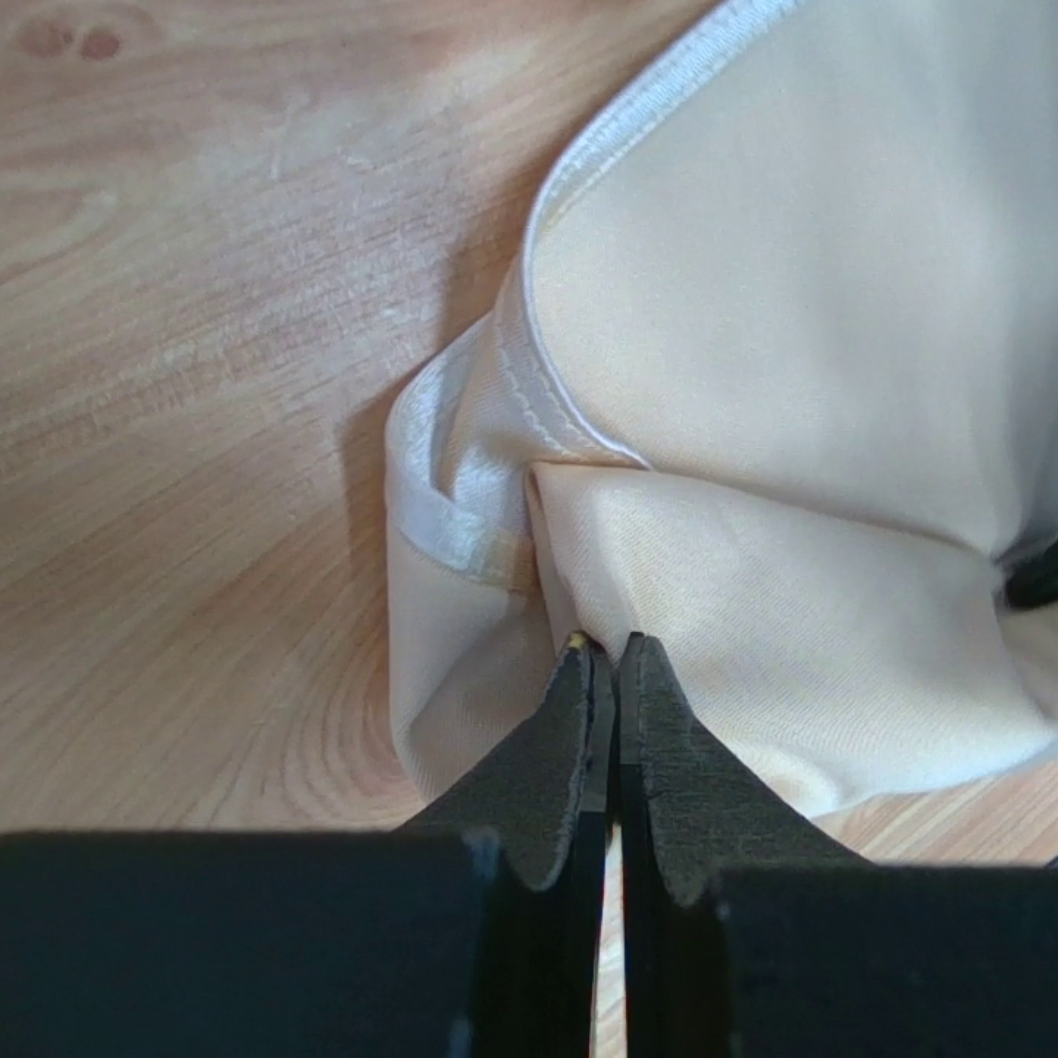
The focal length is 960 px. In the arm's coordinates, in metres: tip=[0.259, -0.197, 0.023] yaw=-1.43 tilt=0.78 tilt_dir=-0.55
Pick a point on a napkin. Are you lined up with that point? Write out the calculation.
Napkin: at (861, 331)
Spot straight below the gripper: (563, 622)
Gap right in the image ~ 0.064 m
Gap up in the image ~ 0.046 m
Image right, in the arm's axes = (cos(yaw), sin(yaw)) = (cos(-1.43), sin(-1.43)) = (0.140, -0.990)
Image up, in the arm's axes = (-sin(yaw), cos(yaw)) = (0.990, 0.140)
Move = gap right * image right + gap up * image up = 0.064 * (0.140, -0.990) + 0.046 * (0.990, 0.140) = (0.054, -0.057) m
Target = tip + move = (0.259, -0.197) + (0.054, -0.057) = (0.313, -0.254) m
Distance to move = sqrt(0.054**2 + (-0.057)**2) = 0.079 m
Lined up (within 0.02 m)? 0.079 >= 0.02, so no
